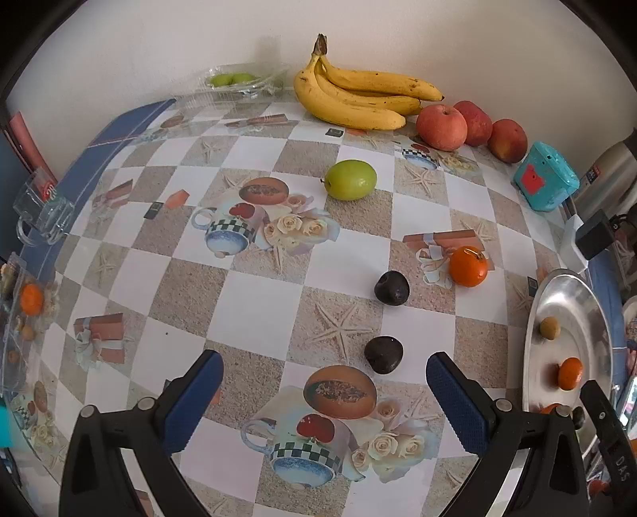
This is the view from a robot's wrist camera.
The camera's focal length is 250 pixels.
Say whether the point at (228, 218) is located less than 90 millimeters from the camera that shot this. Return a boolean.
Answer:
false
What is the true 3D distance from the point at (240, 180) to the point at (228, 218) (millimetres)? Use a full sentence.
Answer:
The point at (240, 180) and the point at (228, 218) sit about 55 millimeters from each other.
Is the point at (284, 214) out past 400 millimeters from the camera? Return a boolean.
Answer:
false
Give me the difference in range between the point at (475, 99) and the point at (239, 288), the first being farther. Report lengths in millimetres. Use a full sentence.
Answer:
The point at (475, 99) is farther from the camera than the point at (239, 288) by 91 millimeters.
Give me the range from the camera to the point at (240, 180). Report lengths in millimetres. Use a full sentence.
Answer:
The depth at the point at (240, 180) is 242 millimeters.
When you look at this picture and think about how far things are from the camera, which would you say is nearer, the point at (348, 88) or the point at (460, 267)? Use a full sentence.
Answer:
In the comparison between the point at (348, 88) and the point at (460, 267), the closer to the camera is the point at (460, 267).
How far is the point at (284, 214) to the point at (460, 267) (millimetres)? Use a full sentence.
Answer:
Measured point to point, the point at (284, 214) and the point at (460, 267) are 165 millimeters apart.
